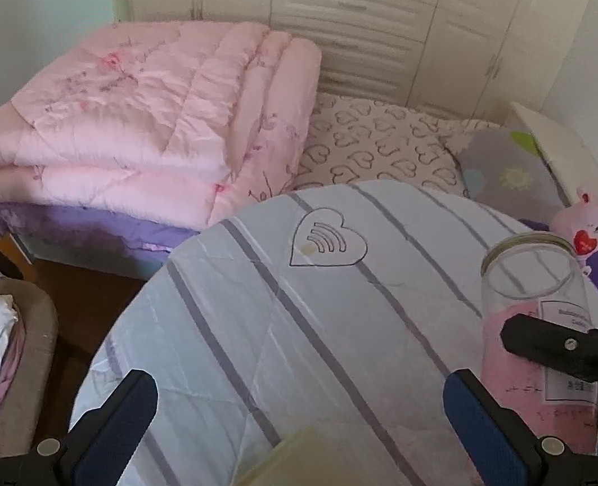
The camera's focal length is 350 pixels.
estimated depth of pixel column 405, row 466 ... 0.175 m
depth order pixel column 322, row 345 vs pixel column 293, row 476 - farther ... pixel column 322, row 345
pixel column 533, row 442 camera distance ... 0.060 m
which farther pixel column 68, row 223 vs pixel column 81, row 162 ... pixel column 68, row 223
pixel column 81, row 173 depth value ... 0.642 m
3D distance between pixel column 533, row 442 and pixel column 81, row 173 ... 0.815 m
